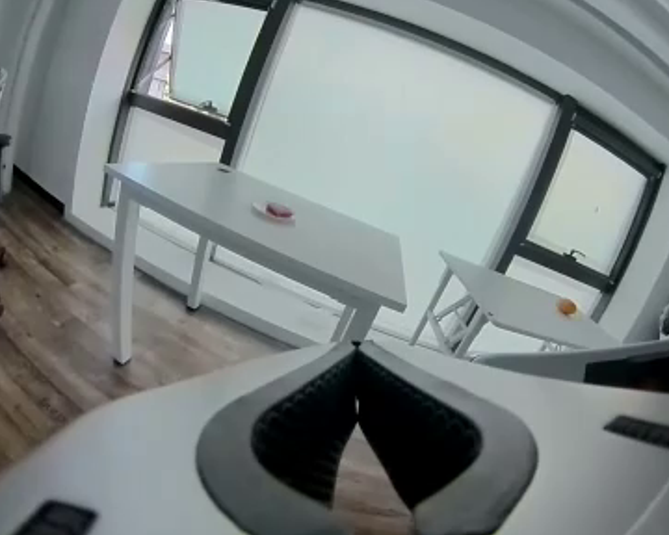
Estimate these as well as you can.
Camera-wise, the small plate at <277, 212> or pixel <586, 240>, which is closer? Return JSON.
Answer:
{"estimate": "small plate at <277, 212>"}
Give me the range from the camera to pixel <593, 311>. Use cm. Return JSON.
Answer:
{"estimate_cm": 152.3}
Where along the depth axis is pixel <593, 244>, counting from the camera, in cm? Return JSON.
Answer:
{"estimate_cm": 137.7}
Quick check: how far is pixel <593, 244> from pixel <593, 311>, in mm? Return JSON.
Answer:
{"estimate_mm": 495}
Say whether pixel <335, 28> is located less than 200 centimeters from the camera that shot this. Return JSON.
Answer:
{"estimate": true}
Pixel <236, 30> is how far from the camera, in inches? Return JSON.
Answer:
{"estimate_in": 50.5}
